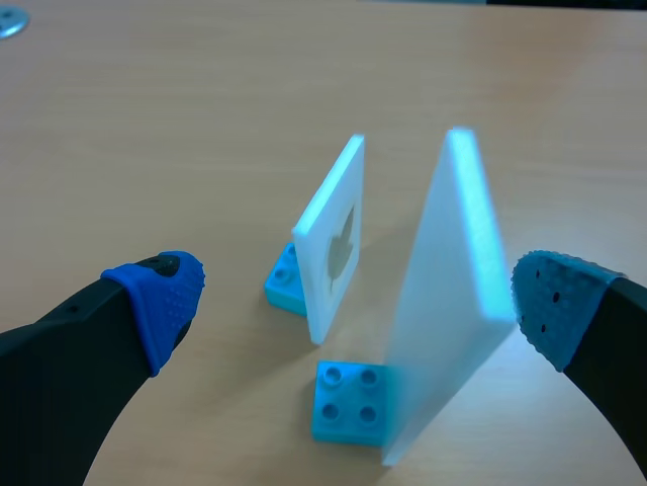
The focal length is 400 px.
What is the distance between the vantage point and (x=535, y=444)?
0.178m

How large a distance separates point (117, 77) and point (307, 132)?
183 mm

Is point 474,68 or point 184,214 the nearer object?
point 184,214

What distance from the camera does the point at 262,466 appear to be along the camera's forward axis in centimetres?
17.3

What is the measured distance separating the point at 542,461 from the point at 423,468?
0.053 meters

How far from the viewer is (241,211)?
0.255 meters

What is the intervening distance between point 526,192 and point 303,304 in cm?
17.2

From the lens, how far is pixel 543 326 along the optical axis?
0.098m

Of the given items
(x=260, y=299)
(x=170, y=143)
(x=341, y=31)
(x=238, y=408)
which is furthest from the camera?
(x=341, y=31)

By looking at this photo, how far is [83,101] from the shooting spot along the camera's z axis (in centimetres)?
32.1

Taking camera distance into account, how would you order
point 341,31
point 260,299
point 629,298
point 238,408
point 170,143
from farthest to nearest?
point 341,31 → point 170,143 → point 260,299 → point 238,408 → point 629,298

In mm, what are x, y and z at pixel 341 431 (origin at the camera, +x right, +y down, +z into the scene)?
(6, 75, 164)

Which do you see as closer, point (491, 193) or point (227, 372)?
point (227, 372)

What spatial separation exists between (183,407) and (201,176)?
6.01 inches

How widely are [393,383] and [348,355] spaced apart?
0.041 meters

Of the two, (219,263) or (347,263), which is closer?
(347,263)

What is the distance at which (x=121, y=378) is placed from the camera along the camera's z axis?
85 mm

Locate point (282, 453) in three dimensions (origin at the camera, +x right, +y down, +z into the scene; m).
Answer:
(-0.020, 0.090, 0.176)

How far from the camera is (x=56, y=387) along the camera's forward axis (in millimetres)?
67

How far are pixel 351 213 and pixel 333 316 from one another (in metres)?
0.062

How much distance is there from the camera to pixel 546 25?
0.391 m

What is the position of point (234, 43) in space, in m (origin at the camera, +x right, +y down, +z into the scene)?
(-0.088, -0.196, 0.372)

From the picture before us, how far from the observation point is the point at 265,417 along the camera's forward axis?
184 mm
